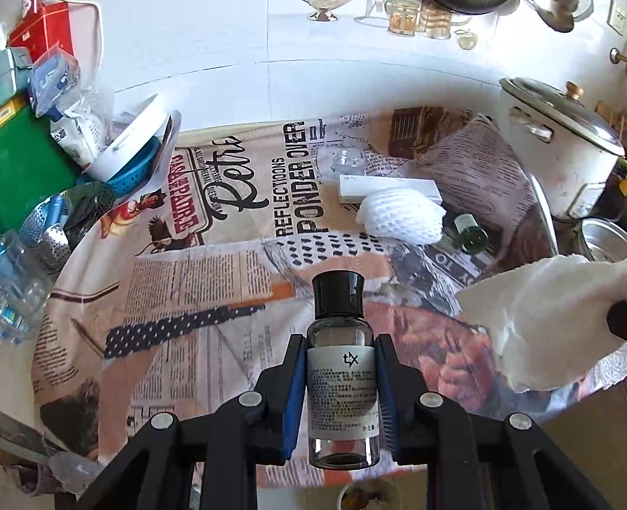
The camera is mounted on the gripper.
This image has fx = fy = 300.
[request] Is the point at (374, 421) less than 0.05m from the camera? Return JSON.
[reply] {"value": false}
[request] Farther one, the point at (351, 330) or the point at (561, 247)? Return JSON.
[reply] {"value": "point at (561, 247)"}
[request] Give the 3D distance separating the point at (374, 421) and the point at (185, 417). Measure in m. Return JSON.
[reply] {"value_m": 0.214}
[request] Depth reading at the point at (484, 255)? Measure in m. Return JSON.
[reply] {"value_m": 0.359}
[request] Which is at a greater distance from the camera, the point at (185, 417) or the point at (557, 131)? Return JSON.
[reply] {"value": "point at (557, 131)"}
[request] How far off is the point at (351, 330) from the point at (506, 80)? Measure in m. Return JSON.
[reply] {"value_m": 0.492}
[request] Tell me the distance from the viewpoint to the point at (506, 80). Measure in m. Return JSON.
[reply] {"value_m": 0.343}
